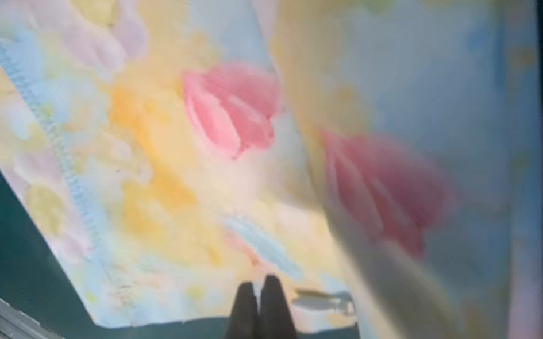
Taking 2 inches as the threshold, is point column 326, row 22 beyond it from the camera? (yes/no)
=> yes
Taking 8 inches as the threshold, is point column 265, row 114 beyond it from the camera? (yes/no)
=> no
Taking 14 inches as the threshold, is point column 53, row 153 beyond it from the camera? (yes/no)
=> no
Taking 2.4 inches as the threshold, is point column 143, row 78 beyond it from the camera? (yes/no)
=> yes
Taking 3 inches as the threshold, is point column 124, row 303 beyond it from the camera? (yes/no)
=> yes
Taking 3.5 inches as the threshold, is point column 151, row 221 beyond it from the camera? (yes/no)
=> yes
Find the distance between point column 126, row 115 and the camera. In inches, please. Use a full sentence.
=> The depth of point column 126, row 115 is 5 inches.
Measure point column 151, row 221 to point column 326, row 22, straight line. In inches, please. Use a full sentence.
=> A string stretched from point column 151, row 221 to point column 326, row 22 would measure 4 inches.
